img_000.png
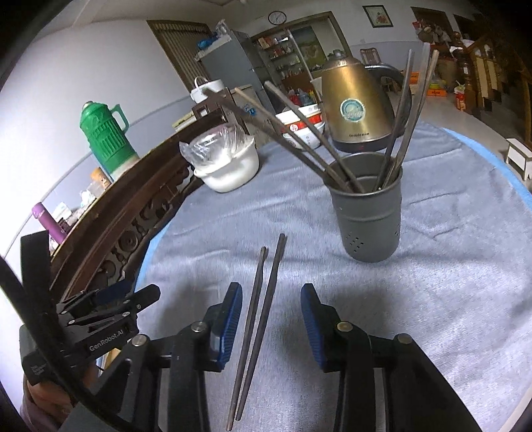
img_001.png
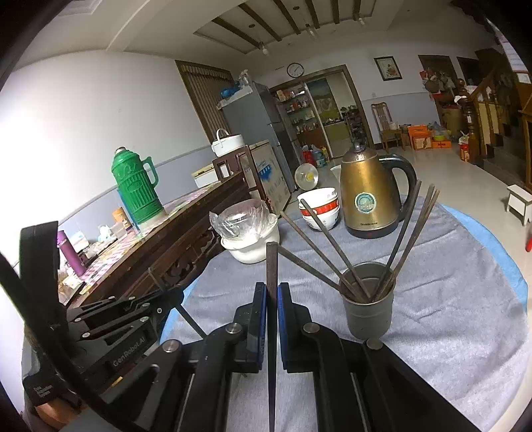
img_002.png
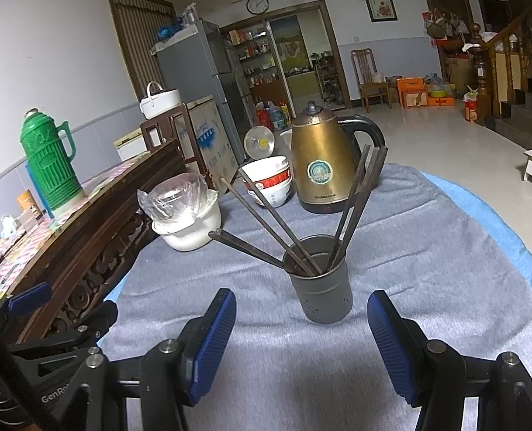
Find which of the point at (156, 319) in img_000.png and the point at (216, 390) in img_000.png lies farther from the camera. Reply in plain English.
Of the point at (156, 319) in img_000.png and the point at (216, 390) in img_000.png, the one sitting further away is the point at (156, 319) in img_000.png.
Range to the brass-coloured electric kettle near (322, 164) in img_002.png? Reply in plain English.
The brass-coloured electric kettle near (322, 164) in img_002.png has a depth from the camera of 53.0 cm.
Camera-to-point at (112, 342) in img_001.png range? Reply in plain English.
From where the picture was taken, the point at (112, 342) in img_001.png is about 9.1 cm away.
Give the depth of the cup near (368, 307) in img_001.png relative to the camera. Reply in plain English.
The cup near (368, 307) in img_001.png lies at roughly 22.3 cm from the camera.
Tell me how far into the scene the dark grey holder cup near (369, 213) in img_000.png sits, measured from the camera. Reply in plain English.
The camera is separated from the dark grey holder cup near (369, 213) in img_000.png by 16.6 cm.
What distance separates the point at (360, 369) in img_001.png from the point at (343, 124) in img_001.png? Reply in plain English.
Between the point at (360, 369) in img_001.png and the point at (343, 124) in img_001.png, the distance is 519.7 cm.
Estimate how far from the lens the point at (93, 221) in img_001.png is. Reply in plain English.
In camera coordinates, the point at (93, 221) in img_001.png has a depth of 106.6 cm.
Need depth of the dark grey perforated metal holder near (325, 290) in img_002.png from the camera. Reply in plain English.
The distance from the camera to the dark grey perforated metal holder near (325, 290) in img_002.png is 31.2 cm.
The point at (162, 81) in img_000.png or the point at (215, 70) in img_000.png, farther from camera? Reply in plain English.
When the point at (162, 81) in img_000.png and the point at (215, 70) in img_000.png are compared by camera distance, the farther is the point at (215, 70) in img_000.png.
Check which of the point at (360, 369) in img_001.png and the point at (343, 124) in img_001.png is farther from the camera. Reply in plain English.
Between the point at (343, 124) in img_001.png and the point at (360, 369) in img_001.png, the one that lies farther from the camera is the point at (343, 124) in img_001.png.
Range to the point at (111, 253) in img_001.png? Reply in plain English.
The camera sees the point at (111, 253) in img_001.png at a depth of 63.6 cm.
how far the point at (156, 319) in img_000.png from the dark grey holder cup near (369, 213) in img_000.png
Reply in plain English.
The point at (156, 319) in img_000.png and the dark grey holder cup near (369, 213) in img_000.png sit about 35.7 cm from each other.
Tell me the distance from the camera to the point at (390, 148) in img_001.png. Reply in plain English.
The point at (390, 148) in img_001.png has a depth from the camera of 348.5 cm.
